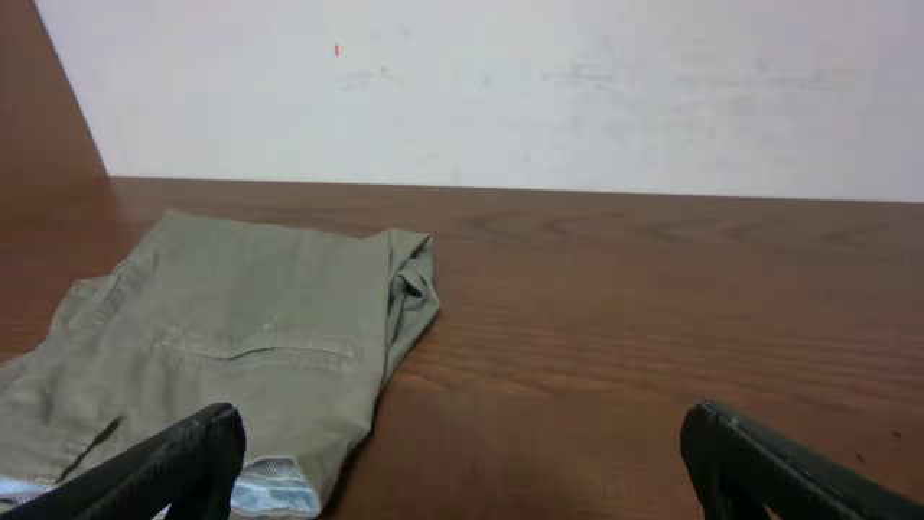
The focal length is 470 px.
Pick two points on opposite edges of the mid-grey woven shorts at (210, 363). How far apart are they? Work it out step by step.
Actual size ≈ 23.4 cm
Edges: (21, 358), (394, 369)
Size in pixels = sqrt((394 - 21)^2 + (369 - 358)^2) = 373 px
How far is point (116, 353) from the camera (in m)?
0.293
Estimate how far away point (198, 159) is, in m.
0.624
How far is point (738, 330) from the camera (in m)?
0.377
